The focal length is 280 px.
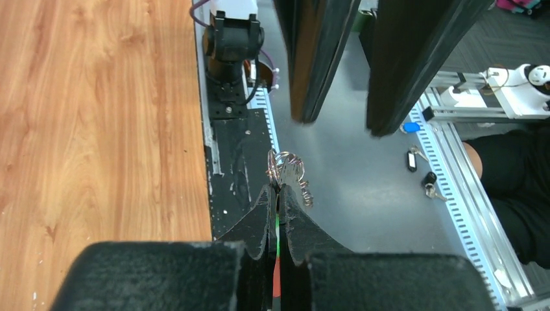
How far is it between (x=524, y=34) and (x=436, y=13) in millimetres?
4097

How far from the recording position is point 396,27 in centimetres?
10.4

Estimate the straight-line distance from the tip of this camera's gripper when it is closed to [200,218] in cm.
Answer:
30.7

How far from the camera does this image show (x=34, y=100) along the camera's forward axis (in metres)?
0.424

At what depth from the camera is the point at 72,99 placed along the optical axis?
441 mm

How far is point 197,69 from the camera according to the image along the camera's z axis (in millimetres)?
538

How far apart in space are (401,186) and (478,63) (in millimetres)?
2606

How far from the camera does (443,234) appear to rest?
0.537 meters

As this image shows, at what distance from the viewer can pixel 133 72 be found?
494 mm

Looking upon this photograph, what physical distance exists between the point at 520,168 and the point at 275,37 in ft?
2.528

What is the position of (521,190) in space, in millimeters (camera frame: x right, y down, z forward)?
(692, 93, 793)

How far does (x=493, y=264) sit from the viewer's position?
54.2cm

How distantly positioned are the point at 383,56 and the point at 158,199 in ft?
1.286

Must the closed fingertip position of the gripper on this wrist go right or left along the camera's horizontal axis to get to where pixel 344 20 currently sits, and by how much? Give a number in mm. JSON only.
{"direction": "right", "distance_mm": 20}

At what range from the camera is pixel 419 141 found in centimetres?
62.4

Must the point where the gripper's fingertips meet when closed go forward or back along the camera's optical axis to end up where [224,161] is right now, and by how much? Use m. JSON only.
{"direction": "forward", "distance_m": 0.322}

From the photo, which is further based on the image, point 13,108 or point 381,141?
point 381,141

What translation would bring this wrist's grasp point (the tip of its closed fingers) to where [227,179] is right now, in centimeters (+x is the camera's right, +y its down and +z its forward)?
(-8.5, 1.7, 31.0)

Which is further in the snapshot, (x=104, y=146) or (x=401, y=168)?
(x=401, y=168)

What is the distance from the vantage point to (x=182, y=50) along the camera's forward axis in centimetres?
54.5

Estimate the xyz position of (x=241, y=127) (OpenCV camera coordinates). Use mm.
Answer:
(-69, -54, 505)

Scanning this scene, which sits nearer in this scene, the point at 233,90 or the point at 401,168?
the point at 233,90

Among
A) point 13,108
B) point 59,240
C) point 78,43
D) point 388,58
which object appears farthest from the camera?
point 78,43

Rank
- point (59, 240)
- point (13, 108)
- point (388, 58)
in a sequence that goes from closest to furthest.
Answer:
point (388, 58) → point (59, 240) → point (13, 108)

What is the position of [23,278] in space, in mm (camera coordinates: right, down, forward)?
(-309, 145, 334)

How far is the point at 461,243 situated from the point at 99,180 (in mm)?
645

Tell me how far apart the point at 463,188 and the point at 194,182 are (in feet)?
1.827
